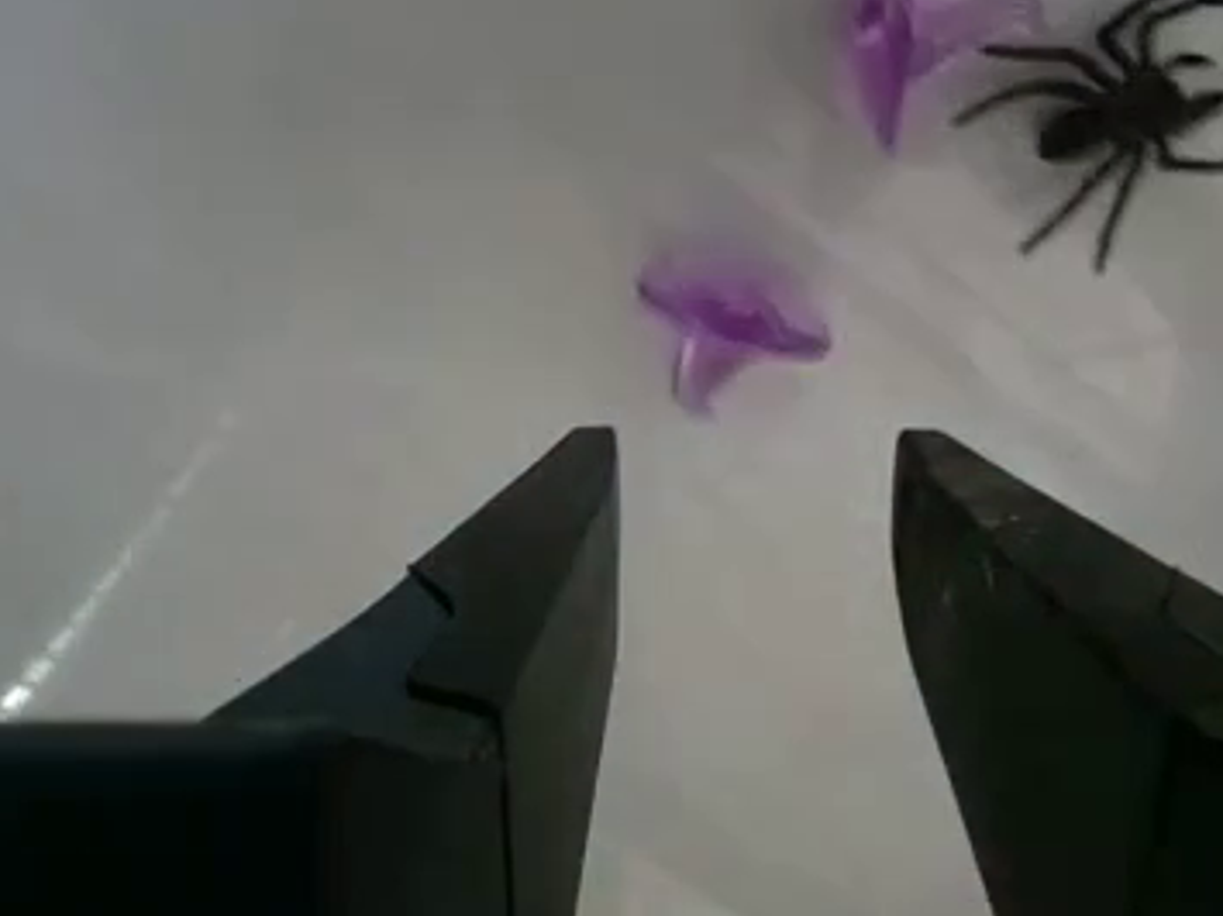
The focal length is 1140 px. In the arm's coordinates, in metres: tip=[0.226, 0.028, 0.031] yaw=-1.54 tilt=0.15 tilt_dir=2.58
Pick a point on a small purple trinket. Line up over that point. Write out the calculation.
Small purple trinket: at (738, 315)
Going straight down, the gripper lands at: (782, 318)
Offset right in the picture ≈ -0.005 m
Offset up in the picture ≈ 0.000 m
Picture right, in the arm's axes = (cos(yaw), sin(yaw)) = (cos(-1.54), sin(-1.54)) = (0.031, -1.000)
Picture up, in the arm's axes = (-sin(yaw), cos(yaw)) = (1.000, 0.031)
Move = offset right * picture right + offset up * picture up = -0.005 * (0.031, -1.000) + 0.000 * (1.000, 0.031) = (0.000, 0.005) m
Target = tip + move = (0.226, 0.028) + (0.000, 0.005) = (0.226, 0.033) m
Length of the move = sqrt(0.000^2 + 0.005^2) = 0.005 m
Lined up already (within 0.02 m)? 0.005 < 0.02, so yes
